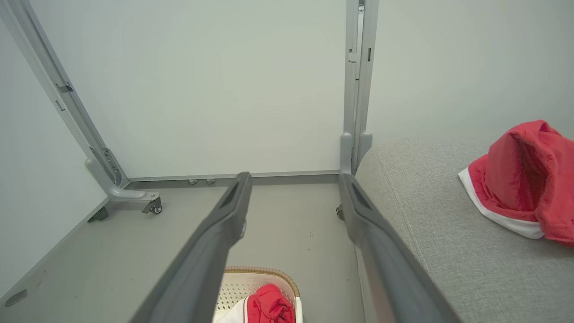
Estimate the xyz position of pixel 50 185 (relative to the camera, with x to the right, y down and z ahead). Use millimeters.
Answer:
(-747, 80, 666)

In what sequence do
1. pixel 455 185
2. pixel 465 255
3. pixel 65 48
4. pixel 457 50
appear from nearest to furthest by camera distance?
pixel 465 255 < pixel 455 185 < pixel 457 50 < pixel 65 48

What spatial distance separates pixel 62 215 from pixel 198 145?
493 millimetres

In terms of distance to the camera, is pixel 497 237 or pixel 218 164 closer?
pixel 497 237

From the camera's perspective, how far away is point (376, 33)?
0.612 m

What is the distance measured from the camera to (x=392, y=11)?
1.904 feet

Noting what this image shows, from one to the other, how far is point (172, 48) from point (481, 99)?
98.3cm

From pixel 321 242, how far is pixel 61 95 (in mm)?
1016

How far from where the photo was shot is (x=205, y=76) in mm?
715

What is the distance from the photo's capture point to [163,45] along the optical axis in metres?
0.673

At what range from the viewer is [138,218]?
34.27 inches

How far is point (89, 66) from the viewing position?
28.47 inches

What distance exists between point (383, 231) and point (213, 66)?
74.9 cm

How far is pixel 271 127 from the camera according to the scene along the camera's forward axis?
0.792 meters

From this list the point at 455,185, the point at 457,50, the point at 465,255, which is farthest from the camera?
the point at 457,50

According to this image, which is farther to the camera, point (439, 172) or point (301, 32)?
point (301, 32)

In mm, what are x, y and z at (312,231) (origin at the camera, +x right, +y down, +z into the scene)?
(86, 232, 719)

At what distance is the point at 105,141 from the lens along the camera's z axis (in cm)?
88.2

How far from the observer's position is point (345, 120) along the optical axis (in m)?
0.758

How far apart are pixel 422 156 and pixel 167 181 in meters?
1.069

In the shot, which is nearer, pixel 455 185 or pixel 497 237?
pixel 497 237

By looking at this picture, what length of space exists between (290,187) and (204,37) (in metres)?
0.613

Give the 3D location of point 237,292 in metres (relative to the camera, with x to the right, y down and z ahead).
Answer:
(-0.112, 0.303, 0.502)
